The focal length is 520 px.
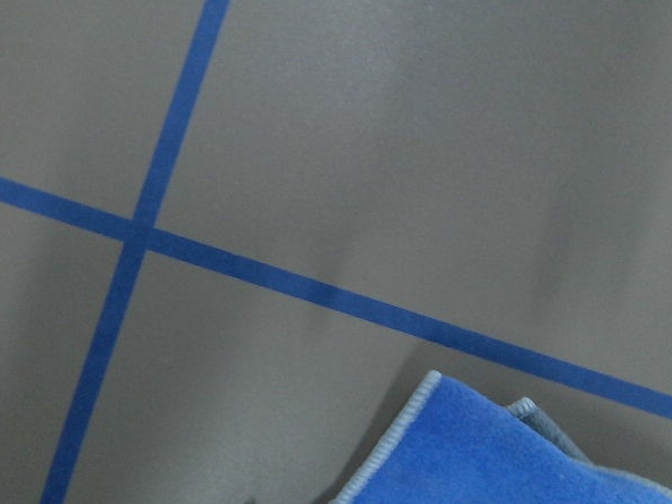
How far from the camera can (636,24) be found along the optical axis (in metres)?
0.230

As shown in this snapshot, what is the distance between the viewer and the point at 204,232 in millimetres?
232

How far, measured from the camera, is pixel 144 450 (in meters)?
0.235

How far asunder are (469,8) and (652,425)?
20.4cm

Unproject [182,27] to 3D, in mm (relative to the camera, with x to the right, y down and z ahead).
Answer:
(-67, -97, 229)

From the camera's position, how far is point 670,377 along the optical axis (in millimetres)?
235

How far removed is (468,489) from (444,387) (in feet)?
0.135

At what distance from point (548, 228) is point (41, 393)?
23.7cm

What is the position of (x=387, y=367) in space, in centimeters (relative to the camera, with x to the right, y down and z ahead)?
(2.3, 5.2, 23.4)

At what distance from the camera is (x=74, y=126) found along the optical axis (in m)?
0.230

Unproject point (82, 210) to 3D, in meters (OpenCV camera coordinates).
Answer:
(-0.111, -0.018, 0.231)

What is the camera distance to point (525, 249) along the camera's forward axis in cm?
23.2

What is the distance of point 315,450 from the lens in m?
0.235

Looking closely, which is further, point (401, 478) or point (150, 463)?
point (150, 463)

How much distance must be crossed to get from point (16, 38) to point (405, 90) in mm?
170

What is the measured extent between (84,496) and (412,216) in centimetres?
19.3

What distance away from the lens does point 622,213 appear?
23.2cm

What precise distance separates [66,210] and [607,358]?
24.9 cm

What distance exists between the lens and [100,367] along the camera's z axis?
234 millimetres
